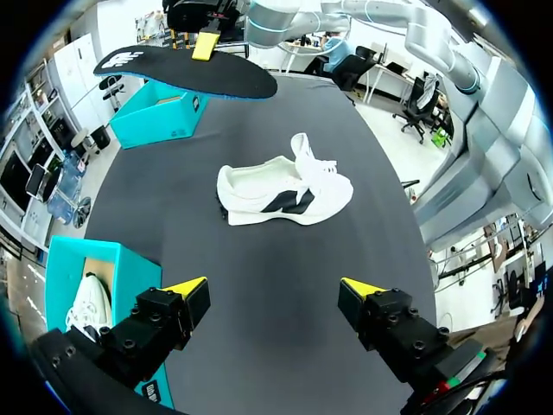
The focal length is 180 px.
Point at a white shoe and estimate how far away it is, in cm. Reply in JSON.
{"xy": [304, 192], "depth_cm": 33.5}
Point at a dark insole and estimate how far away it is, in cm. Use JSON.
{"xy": [227, 75], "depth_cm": 16.0}
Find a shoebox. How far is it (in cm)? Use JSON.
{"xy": [162, 112], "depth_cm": 39.6}
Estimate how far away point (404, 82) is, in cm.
243.5
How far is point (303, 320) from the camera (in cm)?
29.1
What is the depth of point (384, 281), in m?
0.331
